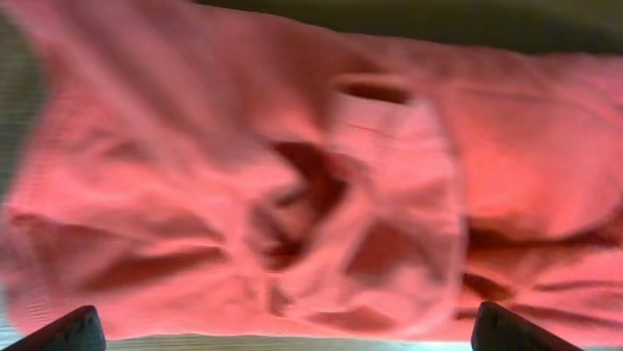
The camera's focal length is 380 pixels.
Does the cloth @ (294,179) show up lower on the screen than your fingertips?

No.

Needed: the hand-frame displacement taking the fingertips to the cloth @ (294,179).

Move the gripper 0.2 cm to the right, 1.1 cm up and 6.3 cm forward.

